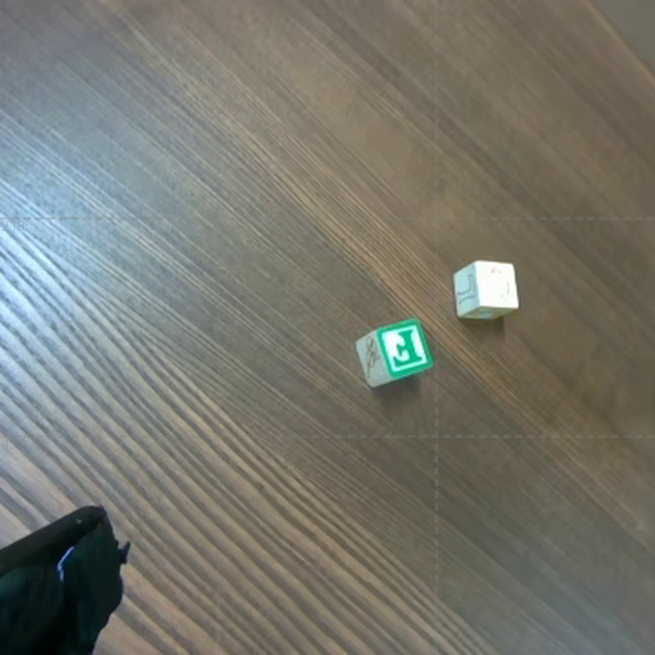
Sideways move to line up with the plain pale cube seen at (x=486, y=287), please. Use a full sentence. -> The lateral shift required before the jaws line up with the plain pale cube seen at (x=486, y=287) is 5 cm right.
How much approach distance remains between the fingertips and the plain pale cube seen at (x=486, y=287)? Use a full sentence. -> The plain pale cube seen at (x=486, y=287) lies ahead of the gripper tips, along the gripper axis, by 27 cm.
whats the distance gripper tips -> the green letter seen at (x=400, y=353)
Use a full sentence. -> The distance separating the green letter seen at (x=400, y=353) from the fingertips is 24 cm.
